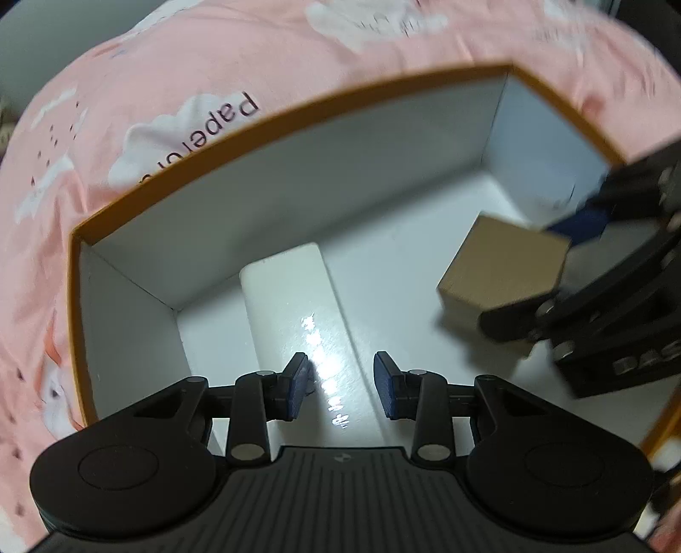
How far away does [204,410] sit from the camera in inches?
3.28

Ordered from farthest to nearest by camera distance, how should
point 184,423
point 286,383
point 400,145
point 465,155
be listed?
point 465,155
point 400,145
point 286,383
point 184,423

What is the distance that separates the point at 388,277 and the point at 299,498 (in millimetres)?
189

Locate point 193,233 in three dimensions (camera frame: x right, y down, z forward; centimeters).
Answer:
(-9.7, -3.4, 18.8)

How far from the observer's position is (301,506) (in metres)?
0.046

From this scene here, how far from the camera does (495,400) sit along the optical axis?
7.7 cm

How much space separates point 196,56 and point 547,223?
1.238ft

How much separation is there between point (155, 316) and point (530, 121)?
0.293m

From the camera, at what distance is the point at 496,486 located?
46 mm

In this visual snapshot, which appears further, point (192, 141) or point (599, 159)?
point (192, 141)

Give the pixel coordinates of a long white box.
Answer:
(294, 315)

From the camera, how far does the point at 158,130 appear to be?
24.9 centimetres

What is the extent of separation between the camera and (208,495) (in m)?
0.046

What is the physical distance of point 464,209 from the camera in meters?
0.241

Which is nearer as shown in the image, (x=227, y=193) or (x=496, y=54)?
(x=227, y=193)

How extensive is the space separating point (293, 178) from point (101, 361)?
0.154 m

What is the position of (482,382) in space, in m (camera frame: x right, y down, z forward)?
(0.043, 0.030, 0.091)

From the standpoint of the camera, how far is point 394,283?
8.89 inches
